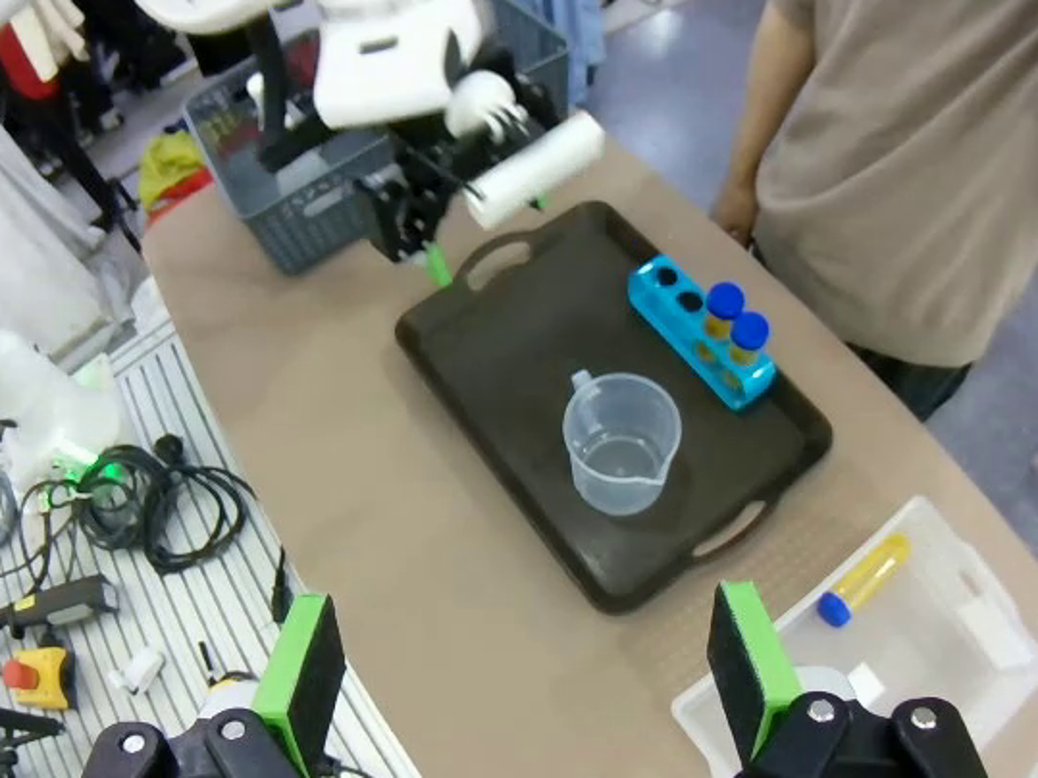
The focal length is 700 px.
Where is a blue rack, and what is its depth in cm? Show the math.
Location: (665, 297)
Edge pixels: (637, 269), (761, 393)
Apparent size = √((761 − 637)² + (393 − 269)²) = 175 px
Physical size ≈ 17.5 cm
Depth = focal length × physical size / apparent size = 700 × 17.5 / 175 = 70.0 cm
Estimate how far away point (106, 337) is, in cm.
195.3
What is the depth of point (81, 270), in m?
1.946
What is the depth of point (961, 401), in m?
1.566
